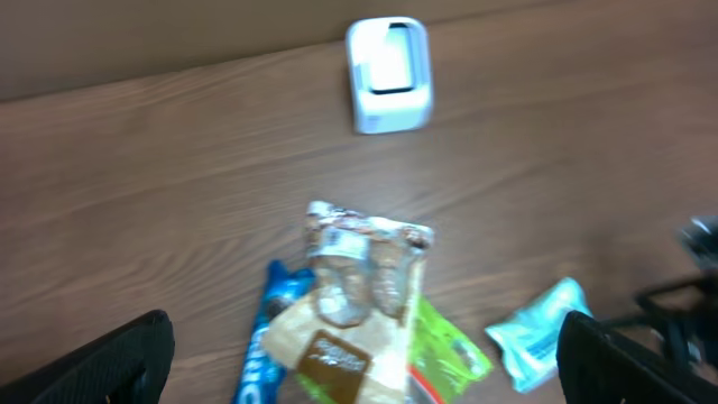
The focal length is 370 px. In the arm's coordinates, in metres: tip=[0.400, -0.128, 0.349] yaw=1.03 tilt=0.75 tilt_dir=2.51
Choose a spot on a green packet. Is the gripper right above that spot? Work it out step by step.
Green packet: pixel (450, 365)
Where the gripper would land: (335, 315)
Gap right in the image ≈ 0.131 m
Gap up in the image ≈ -0.053 m
Image right, in the arm's axes = (cos(yaw), sin(yaw)) = (cos(1.03), sin(1.03)) = (0.515, 0.857)
Image up, in the arm's axes = (-sin(yaw), cos(yaw)) = (-0.857, 0.515)
Move = gap right × image right + gap up × image up = 0.131 × (0.515, 0.857) + (-0.053) × (-0.857, 0.515) = (0.113, 0.085) m
Target = tip + move = (0.400, -0.128) + (0.113, 0.085) = (0.513, -0.043) m
Length of the move = √(0.113² + 0.085²) = 0.141 m
Lined up (within 0.02 m)? 0.141 ≥ 0.02, so no
